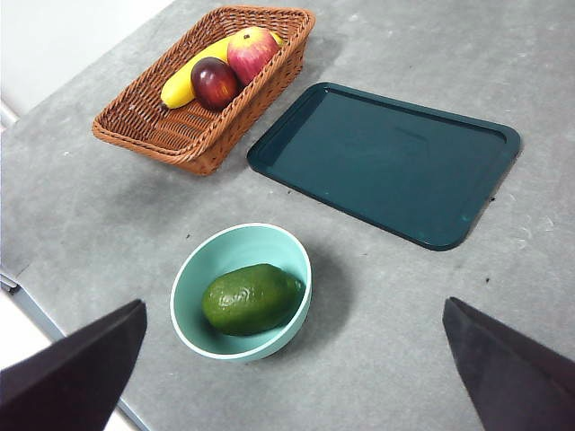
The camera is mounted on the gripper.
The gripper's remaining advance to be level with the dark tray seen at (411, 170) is 30.4 centimetres.
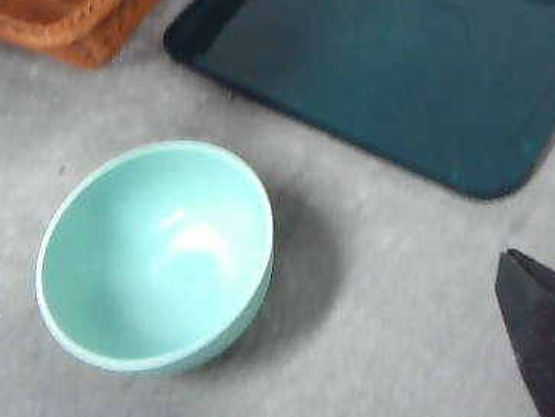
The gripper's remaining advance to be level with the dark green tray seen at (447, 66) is 30.0 centimetres.
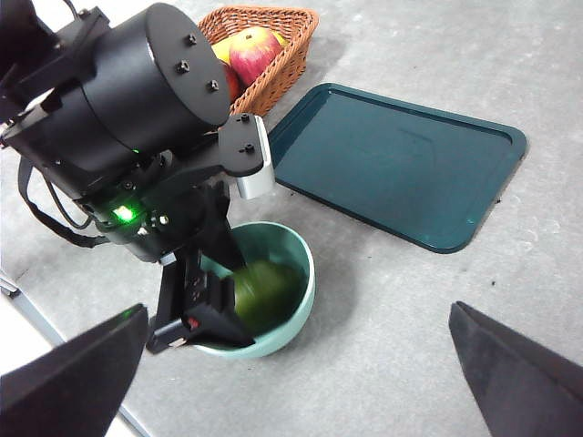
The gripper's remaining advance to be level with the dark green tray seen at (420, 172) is 30.2 centimetres.
